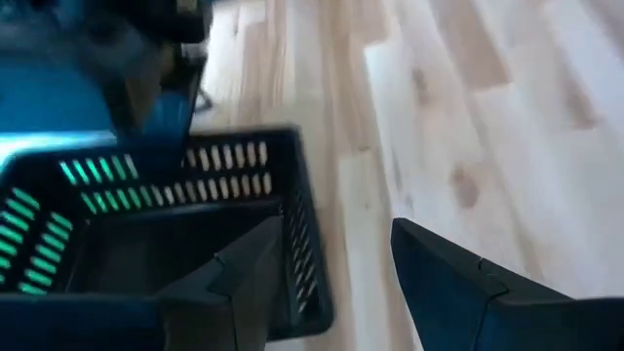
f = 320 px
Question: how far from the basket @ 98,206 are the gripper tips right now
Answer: 0.273 metres away.

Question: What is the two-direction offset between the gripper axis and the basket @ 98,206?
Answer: The gripper should go 0.208 metres left and 0.067 metres down.

